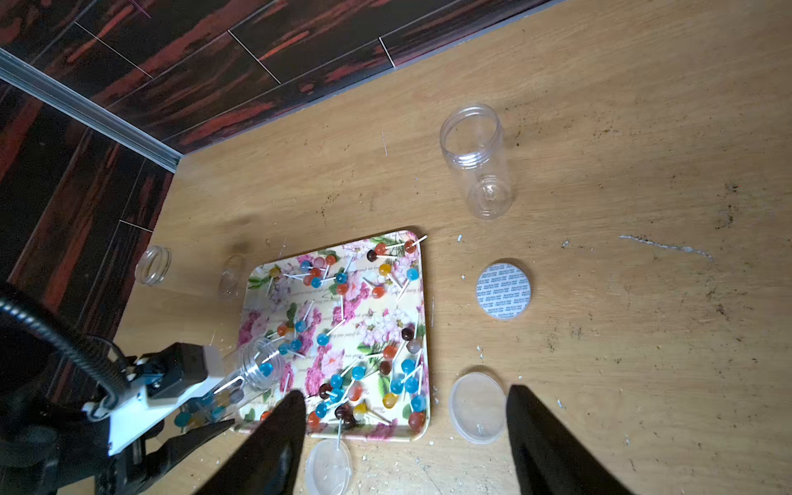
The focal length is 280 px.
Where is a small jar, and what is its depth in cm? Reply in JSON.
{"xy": [471, 131], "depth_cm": 24.0}
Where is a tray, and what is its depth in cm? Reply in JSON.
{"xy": [279, 300], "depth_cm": 41.6}
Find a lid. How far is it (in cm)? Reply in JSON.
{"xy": [477, 404], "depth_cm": 26.6}
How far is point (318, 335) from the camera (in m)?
0.353
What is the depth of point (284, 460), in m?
0.082
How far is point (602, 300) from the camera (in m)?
0.253
